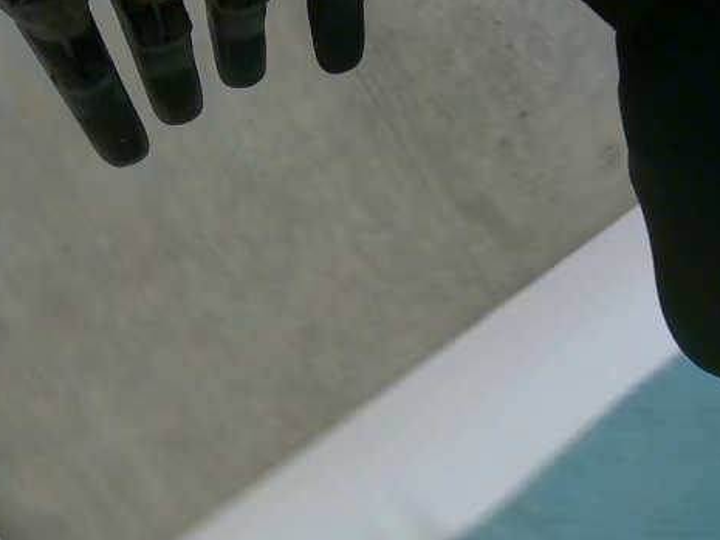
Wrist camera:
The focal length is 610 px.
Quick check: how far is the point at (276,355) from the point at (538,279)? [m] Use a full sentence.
Going straight from the point at (276,355) to the point at (538,279) covers 0.314 m.

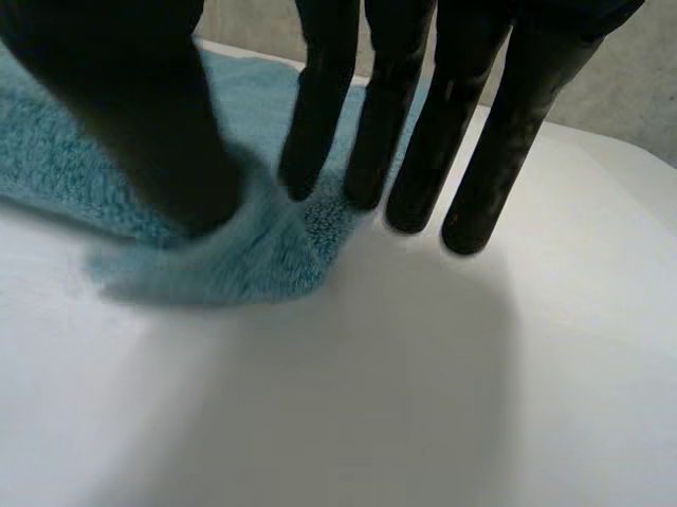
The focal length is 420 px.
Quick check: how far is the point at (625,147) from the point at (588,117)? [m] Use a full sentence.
Going straight from the point at (625,147) to the point at (588,117) covers 0.085 m.

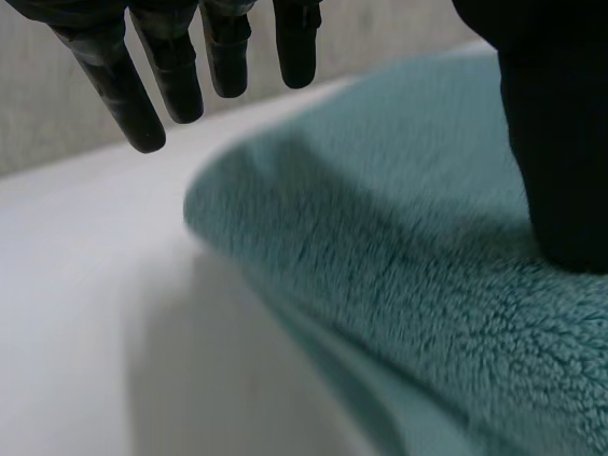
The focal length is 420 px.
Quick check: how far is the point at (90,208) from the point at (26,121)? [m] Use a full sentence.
Going straight from the point at (90,208) to the point at (26,121) covers 0.213 m.

